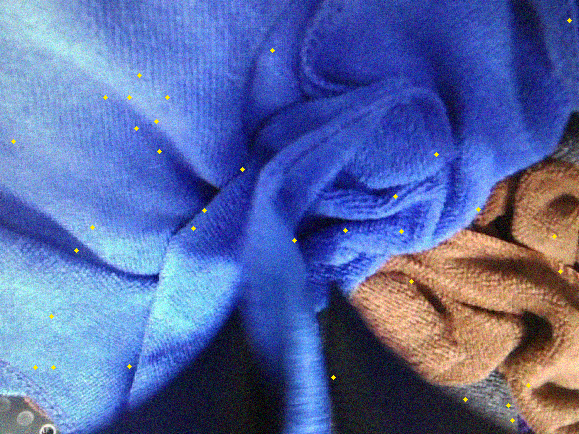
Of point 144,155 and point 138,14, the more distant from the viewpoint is point 144,155.
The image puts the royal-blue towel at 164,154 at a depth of 11.9 cm.
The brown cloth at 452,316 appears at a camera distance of 15.0 cm.
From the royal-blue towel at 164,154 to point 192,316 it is 5.2 cm.
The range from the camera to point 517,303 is 14.1 cm.
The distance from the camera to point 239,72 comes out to 10.3 cm.
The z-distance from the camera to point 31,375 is 14.7 cm.
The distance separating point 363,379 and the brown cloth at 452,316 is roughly 7.6 cm.
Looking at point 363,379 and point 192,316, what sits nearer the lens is point 363,379.
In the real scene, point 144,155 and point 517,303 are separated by 12.0 cm, point to point.
